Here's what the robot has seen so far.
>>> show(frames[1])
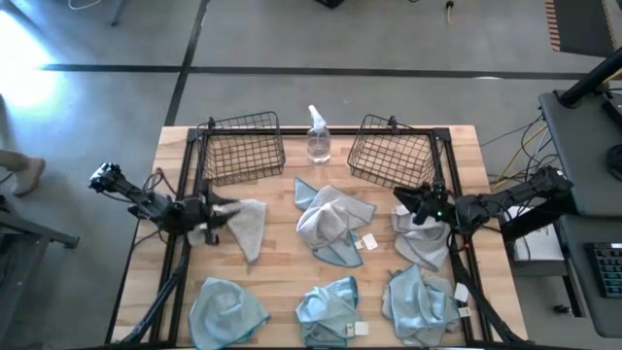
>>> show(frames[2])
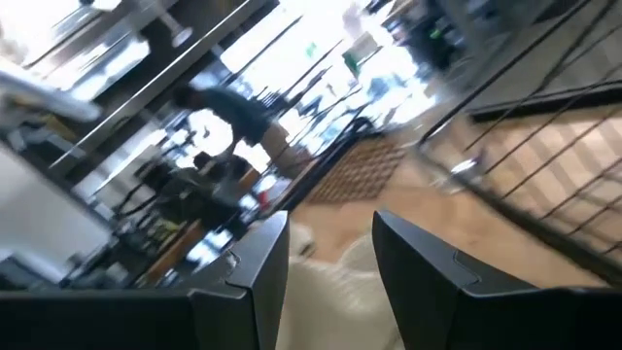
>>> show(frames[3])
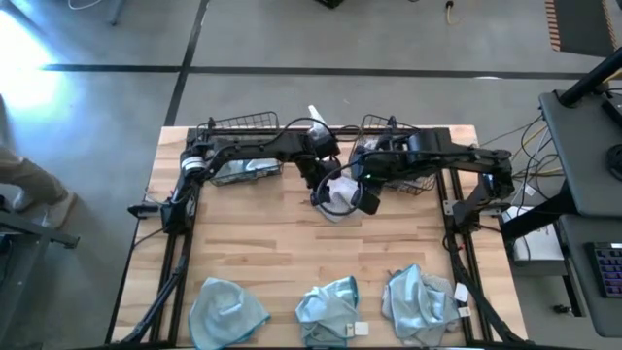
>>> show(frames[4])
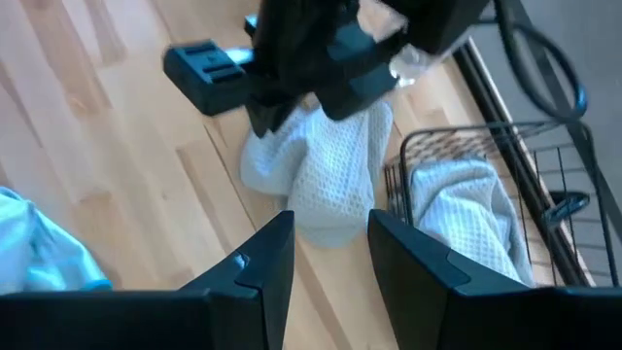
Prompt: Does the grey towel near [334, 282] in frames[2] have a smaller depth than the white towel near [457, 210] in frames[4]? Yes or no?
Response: Yes

